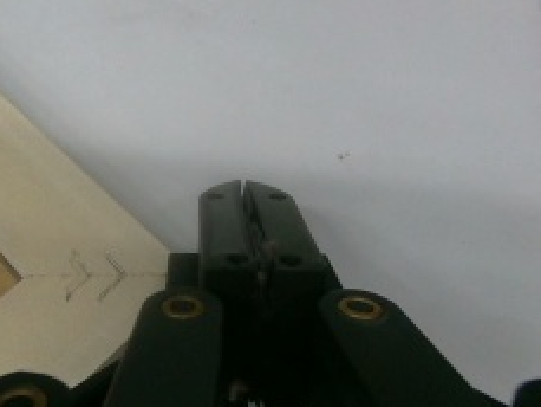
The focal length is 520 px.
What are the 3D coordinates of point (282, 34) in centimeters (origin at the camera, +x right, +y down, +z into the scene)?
(0.3, -5.0, 15.3)

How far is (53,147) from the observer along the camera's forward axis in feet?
0.417

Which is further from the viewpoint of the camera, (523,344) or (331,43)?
(331,43)

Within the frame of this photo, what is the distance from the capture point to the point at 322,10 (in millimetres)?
160

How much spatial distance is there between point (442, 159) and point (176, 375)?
0.100 m

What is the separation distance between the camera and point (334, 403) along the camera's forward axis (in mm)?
70

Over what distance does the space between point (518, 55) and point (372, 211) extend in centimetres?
7.0

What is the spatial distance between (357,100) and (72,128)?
3.03 inches

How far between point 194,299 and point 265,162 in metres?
0.064

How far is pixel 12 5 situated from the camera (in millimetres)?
150

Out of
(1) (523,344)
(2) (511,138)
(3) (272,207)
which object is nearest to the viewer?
(3) (272,207)

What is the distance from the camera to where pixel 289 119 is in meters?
0.138

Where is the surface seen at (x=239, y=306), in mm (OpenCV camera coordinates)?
(-5, 15, 78)

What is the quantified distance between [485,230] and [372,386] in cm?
8.0

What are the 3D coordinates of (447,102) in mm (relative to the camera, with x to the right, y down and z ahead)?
(46, -27, 146)

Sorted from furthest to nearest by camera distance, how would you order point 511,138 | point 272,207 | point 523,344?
point 511,138 > point 523,344 > point 272,207

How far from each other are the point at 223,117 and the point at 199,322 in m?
0.079

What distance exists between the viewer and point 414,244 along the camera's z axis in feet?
0.407

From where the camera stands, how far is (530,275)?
0.123 m

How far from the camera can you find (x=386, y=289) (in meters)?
0.118

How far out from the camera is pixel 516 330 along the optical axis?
117mm

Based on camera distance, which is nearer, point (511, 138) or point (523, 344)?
point (523, 344)

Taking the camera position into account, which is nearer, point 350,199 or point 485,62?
point 350,199
